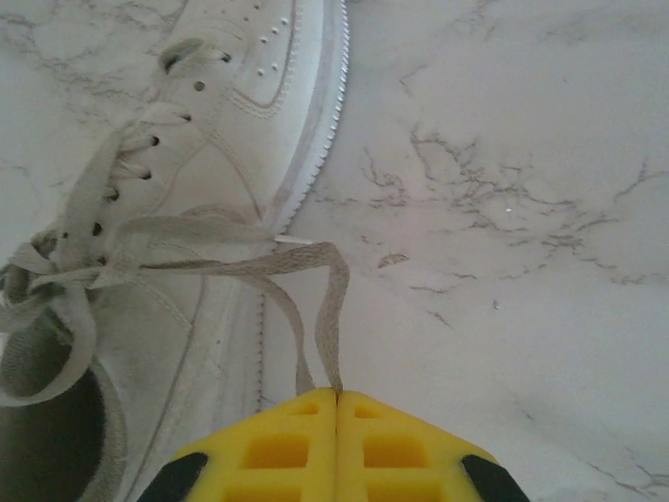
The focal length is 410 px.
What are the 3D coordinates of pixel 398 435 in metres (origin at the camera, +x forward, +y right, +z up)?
(0.071, 0.011, -0.031)

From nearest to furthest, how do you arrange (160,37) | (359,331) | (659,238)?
(659,238) < (359,331) < (160,37)

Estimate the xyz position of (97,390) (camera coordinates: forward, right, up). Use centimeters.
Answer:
(13.1, -7.6, -4.4)

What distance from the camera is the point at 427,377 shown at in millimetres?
182

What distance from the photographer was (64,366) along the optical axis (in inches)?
4.98

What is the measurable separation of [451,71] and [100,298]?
0.565 ft

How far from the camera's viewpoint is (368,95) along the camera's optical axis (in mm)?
203

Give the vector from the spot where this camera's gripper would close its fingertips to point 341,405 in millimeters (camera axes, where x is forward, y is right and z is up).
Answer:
(-11, 1, 6)

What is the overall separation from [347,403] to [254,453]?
0.021 m

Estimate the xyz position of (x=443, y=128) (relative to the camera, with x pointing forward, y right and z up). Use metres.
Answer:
(0.189, 0.050, 0.058)

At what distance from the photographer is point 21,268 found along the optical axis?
0.125 metres

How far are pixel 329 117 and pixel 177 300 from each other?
112 millimetres

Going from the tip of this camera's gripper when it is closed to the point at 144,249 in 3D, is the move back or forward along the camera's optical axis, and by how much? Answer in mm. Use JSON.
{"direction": "forward", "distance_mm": 41}

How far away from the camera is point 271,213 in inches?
7.27

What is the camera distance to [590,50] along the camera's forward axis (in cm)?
16.9

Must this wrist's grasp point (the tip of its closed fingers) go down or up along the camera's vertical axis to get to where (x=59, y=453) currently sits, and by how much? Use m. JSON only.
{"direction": "down", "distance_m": 0.030}

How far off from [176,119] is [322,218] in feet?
0.276

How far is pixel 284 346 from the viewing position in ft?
0.684

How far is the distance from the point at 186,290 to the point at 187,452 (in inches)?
3.48

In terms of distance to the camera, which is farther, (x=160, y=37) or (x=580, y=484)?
(x=160, y=37)

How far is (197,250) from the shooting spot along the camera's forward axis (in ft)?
0.488

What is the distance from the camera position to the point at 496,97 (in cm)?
18.1

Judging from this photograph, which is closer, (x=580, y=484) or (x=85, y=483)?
(x=85, y=483)

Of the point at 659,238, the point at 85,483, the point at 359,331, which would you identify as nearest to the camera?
the point at 85,483

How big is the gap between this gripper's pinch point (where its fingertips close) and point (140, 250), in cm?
8.4

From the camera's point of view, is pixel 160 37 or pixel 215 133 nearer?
pixel 215 133
